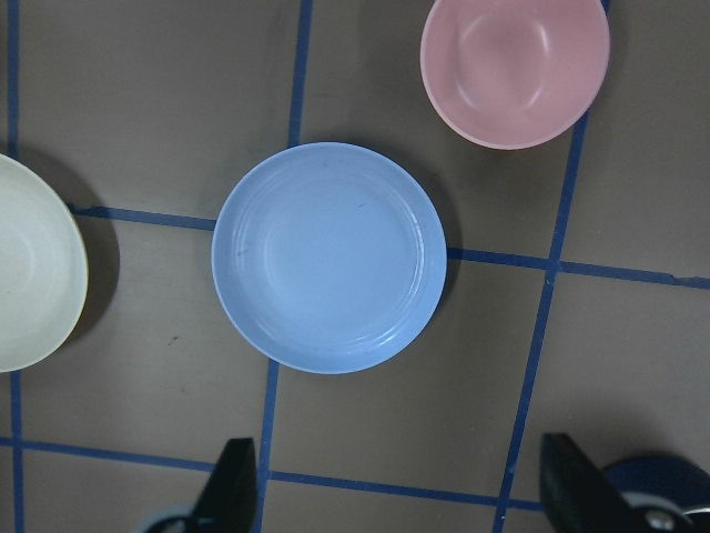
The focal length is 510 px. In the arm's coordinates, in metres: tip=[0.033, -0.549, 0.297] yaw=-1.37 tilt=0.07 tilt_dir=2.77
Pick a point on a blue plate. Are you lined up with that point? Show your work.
Blue plate: pixel (328, 247)
Spot straight below the gripper: (384, 280)
Error right in the picture ≈ -0.050 m
Error up in the picture ≈ 0.031 m
Picture right, in the arm's axes = (cos(yaw), sin(yaw)) = (cos(-1.37), sin(-1.37)) = (0.199, -0.980)
Picture up, in the arm's axes = (-sin(yaw), cos(yaw)) = (0.980, 0.199)
Move = error right * picture right + error up * picture up = -0.050 * (0.199, -0.980) + 0.031 * (0.980, 0.199) = (0.020, 0.055) m
Goal = tip + move = (0.033, -0.549) + (0.020, 0.055) = (0.053, -0.494) m
Distance to move = sqrt(0.020^2 + 0.055^2) = 0.059 m
Lined up (within 0.02 m)? 0.059 >= 0.02, so no
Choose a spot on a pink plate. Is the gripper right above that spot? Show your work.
Pink plate: pixel (514, 69)
Spot straight below the gripper: (384, 280)
Error right in the picture ≈ 0.107 m
Error up in the picture ≈ 0.176 m
Picture right, in the arm's axes = (cos(yaw), sin(yaw)) = (cos(-1.37), sin(-1.37)) = (0.199, -0.980)
Picture up, in the arm's axes = (-sin(yaw), cos(yaw)) = (0.980, 0.199)
Move = error right * picture right + error up * picture up = 0.107 * (0.199, -0.980) + 0.176 * (0.980, 0.199) = (0.194, -0.070) m
Goal = tip + move = (0.033, -0.549) + (0.194, -0.070) = (0.227, -0.619) m
Distance to move = sqrt(0.194^2 + (-0.070)^2) = 0.206 m
Lined up (within 0.02 m)? 0.206 >= 0.02, so no
